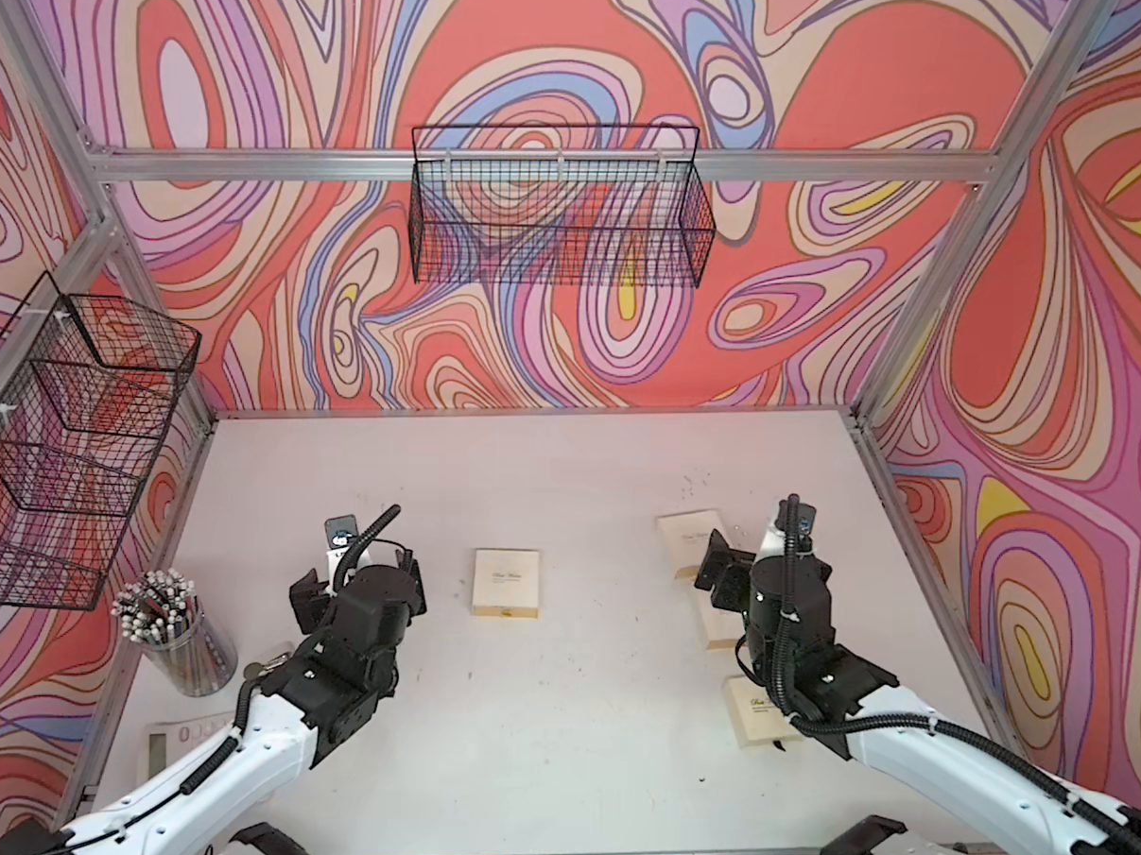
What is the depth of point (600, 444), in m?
1.24
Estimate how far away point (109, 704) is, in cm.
94.0
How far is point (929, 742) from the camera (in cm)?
53.2
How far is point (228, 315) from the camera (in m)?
1.10
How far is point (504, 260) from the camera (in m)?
1.05
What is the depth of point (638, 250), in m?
1.03
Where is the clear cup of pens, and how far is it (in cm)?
(163, 611), 77.7 cm
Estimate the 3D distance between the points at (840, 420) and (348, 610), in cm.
97.9
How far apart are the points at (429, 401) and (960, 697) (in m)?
0.91
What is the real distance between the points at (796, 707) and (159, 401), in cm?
74.0
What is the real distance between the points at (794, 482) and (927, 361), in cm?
27.6
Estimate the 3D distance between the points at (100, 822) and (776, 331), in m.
1.10
